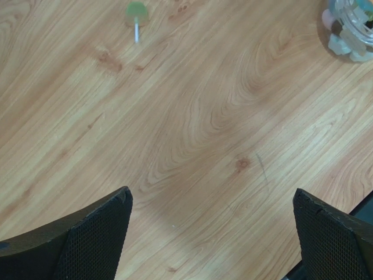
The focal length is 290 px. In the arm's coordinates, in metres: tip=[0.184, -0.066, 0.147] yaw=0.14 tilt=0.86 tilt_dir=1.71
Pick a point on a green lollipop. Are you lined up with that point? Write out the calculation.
Green lollipop: pixel (137, 13)
Going straight down, the gripper lands at: (212, 177)
Error right in the picture ≈ -0.076 m
Error up in the picture ≈ 0.162 m
Picture right, in the arm's axes = (cos(yaw), sin(yaw)) = (cos(0.14), sin(0.14)) = (0.990, 0.140)
Picture up, in the arm's axes = (-sin(yaw), cos(yaw)) = (-0.140, 0.990)
Move = error right · picture right + error up · picture up = -0.076 · (0.990, 0.140) + 0.162 · (-0.140, 0.990) = (-0.098, 0.150) m
New position = tip + move = (0.184, -0.066) + (-0.098, 0.150) = (0.086, 0.084) m
Length of the move = √((-0.098)² + 0.150²) = 0.179 m
Lined up (within 0.02 m)? 0.179 ≥ 0.02, so no
